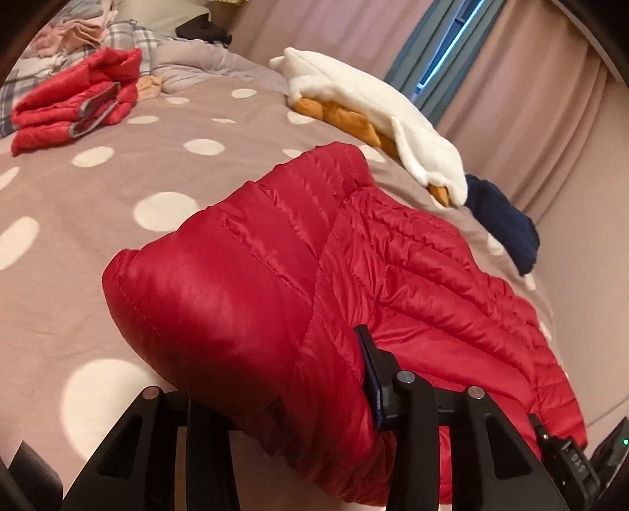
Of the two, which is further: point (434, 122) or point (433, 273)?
point (434, 122)

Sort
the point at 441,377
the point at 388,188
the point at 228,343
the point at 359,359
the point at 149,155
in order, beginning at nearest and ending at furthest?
the point at 228,343 → the point at 359,359 → the point at 441,377 → the point at 149,155 → the point at 388,188

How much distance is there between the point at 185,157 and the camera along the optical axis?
0.276m

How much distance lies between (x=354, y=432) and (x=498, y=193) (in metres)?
0.706

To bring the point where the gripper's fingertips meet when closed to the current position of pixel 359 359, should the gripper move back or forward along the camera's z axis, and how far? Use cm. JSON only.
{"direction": "back", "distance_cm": 4.2}

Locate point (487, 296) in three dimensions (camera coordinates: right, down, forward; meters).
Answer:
(0.156, 0.025, 0.177)

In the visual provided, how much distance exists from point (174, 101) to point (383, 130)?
543 millimetres

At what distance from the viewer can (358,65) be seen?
36.27 inches

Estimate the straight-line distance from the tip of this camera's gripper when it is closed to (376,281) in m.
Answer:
0.057

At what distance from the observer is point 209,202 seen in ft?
0.760

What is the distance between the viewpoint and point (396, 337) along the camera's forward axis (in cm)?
13.6

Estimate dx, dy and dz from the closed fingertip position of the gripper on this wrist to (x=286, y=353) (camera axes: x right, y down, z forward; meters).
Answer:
(-0.008, -0.011, -0.066)

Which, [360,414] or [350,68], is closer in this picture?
[360,414]

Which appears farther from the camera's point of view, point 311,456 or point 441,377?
point 441,377

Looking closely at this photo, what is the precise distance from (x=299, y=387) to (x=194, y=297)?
38mm

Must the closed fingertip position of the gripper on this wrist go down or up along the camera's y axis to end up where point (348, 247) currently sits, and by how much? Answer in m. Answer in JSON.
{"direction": "up", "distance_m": 0.050}

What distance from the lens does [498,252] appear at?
0.492m

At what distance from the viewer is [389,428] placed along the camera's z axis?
0.066 m

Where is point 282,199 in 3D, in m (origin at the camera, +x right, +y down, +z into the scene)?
(-0.017, -0.037, 0.126)

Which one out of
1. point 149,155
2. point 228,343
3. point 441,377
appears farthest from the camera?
point 149,155

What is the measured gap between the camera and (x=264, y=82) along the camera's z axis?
75.7 centimetres

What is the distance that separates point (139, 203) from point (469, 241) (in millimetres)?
628

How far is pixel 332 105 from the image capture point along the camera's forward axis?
516 millimetres

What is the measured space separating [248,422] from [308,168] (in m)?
0.162

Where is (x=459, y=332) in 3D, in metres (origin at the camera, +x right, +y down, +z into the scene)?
(0.104, 0.046, 0.147)

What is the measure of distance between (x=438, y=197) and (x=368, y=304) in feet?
1.519

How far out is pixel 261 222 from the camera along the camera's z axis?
99 mm
